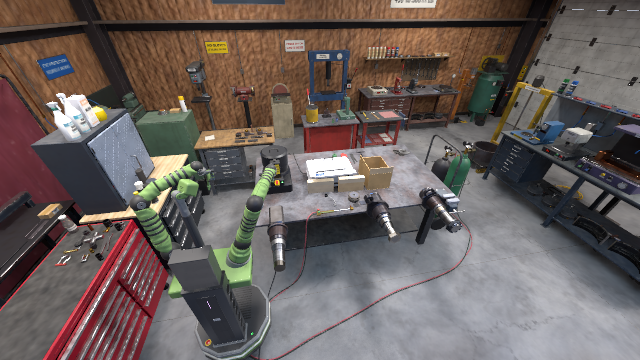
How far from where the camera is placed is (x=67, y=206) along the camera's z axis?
6.985ft

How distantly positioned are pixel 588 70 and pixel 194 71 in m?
7.364

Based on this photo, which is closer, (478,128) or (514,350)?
(514,350)

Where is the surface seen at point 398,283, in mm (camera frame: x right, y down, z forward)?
(861, 1135, 2604)

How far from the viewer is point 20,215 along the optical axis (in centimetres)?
203.6

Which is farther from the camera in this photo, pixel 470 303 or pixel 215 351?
pixel 470 303

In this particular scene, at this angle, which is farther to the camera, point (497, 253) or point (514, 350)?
point (497, 253)

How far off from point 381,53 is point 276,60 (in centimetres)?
235.7

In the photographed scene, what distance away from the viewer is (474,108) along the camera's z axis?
6.087 meters

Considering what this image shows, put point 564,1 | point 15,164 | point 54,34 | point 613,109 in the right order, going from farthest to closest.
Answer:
point 564,1 → point 54,34 → point 613,109 → point 15,164

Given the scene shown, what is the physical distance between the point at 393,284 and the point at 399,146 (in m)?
1.815

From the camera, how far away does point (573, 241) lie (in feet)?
10.096

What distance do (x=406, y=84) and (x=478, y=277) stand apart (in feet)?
15.579

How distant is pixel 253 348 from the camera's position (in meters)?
2.004

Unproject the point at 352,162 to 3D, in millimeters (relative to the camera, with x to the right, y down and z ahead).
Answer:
(412, -222, 3007)

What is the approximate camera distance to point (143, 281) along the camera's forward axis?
203.8 centimetres

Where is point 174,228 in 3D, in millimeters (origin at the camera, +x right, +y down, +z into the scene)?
(-1488, 496, 2427)

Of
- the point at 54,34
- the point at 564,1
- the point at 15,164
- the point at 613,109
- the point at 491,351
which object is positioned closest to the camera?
the point at 491,351

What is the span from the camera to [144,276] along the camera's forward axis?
207.5 centimetres

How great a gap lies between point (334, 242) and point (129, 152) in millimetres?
2294

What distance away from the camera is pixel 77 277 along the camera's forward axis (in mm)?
1605

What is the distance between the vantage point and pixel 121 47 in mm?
4445

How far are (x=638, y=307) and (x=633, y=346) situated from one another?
1.766 ft
